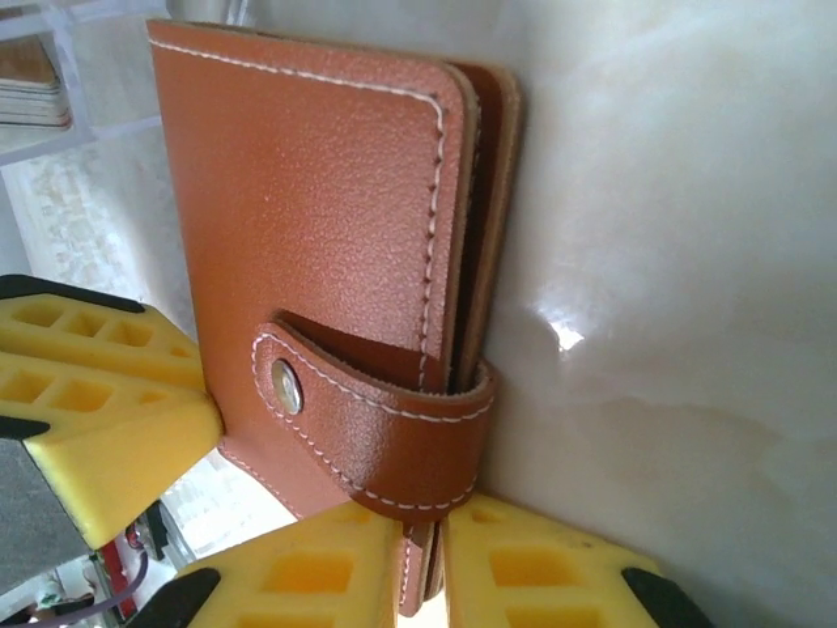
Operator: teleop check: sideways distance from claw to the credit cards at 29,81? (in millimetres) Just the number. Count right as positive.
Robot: -70
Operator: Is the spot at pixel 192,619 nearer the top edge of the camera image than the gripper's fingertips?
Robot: no
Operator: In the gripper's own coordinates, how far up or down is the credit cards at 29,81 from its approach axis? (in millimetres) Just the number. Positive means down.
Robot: -71
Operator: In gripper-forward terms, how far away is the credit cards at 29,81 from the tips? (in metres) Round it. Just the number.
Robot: 0.03
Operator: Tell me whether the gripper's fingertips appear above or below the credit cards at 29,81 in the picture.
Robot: below
